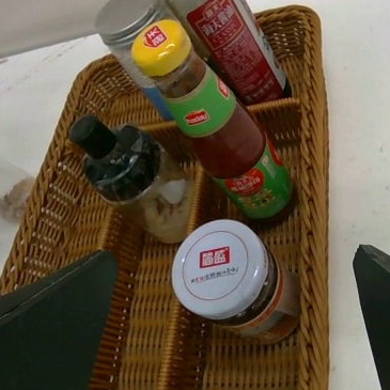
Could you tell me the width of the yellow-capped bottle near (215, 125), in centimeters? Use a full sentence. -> The width across the yellow-capped bottle near (215, 125) works out to 3.8 cm.
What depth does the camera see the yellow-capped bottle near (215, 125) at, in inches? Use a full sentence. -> The yellow-capped bottle near (215, 125) has a depth from the camera of 10.4 in.
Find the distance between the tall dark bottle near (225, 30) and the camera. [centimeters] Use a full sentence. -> Looking through the camera, the tall dark bottle near (225, 30) is about 31.7 cm away.
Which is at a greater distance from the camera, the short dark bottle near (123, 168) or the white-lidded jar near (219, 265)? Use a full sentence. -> For the short dark bottle near (123, 168) versus the white-lidded jar near (219, 265), the deeper object is the short dark bottle.
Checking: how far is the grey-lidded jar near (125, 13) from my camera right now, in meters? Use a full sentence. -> Seen from the camera, the grey-lidded jar near (125, 13) lies at a depth of 0.332 m.
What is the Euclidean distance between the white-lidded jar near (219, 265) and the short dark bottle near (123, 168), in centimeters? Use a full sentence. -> Between the white-lidded jar near (219, 265) and the short dark bottle near (123, 168), the distance is 11.1 cm.
